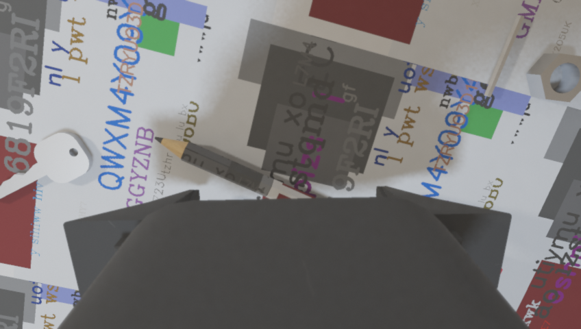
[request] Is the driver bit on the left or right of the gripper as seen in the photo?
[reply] right
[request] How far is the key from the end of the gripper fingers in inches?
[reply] 4.2 in
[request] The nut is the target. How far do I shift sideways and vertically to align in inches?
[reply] right: 4.3 in and up: 2.0 in
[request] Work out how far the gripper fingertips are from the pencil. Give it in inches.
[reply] 1.1 in
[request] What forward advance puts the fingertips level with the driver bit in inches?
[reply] 0.5 in
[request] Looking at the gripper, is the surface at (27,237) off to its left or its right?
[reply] left
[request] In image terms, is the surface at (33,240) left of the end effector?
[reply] yes
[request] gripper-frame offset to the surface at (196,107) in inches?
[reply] left: 1.6 in, up: 1.4 in and forward: 0.5 in
